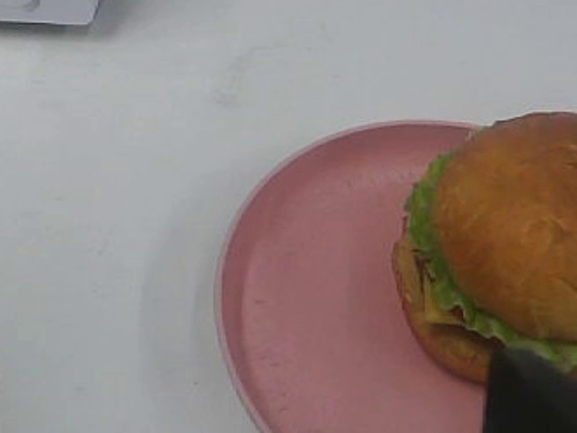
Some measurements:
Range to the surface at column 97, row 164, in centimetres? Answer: 46.1
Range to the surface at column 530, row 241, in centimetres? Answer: 32.3
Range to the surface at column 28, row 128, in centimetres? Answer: 47.6
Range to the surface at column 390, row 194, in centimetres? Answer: 44.5
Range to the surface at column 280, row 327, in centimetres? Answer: 39.5
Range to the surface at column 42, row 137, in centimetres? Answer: 47.2
